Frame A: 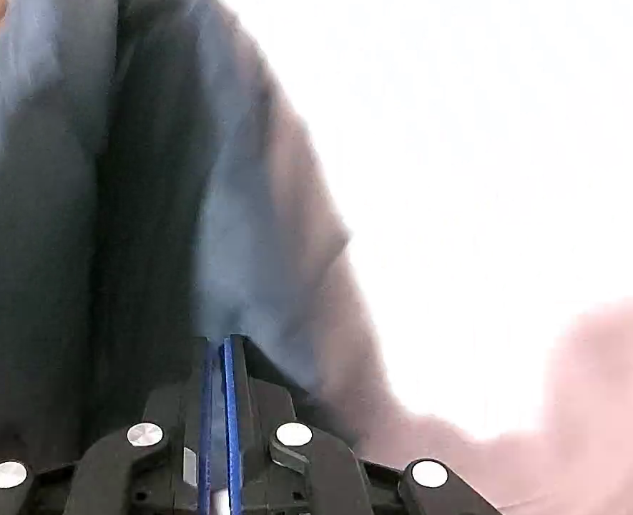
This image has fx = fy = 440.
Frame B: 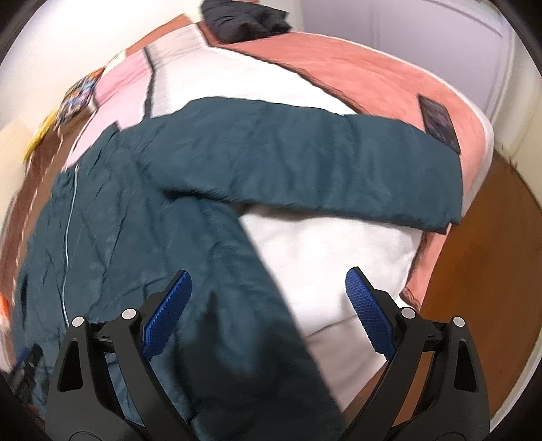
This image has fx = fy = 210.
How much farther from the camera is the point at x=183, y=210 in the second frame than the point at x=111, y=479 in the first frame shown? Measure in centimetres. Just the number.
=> 12.3
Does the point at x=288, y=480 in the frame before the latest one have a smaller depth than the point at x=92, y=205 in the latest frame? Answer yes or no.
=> yes
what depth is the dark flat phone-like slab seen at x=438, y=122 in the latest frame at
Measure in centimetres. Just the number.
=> 22.4
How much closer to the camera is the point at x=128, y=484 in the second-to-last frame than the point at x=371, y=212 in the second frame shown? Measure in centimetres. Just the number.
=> 8.1
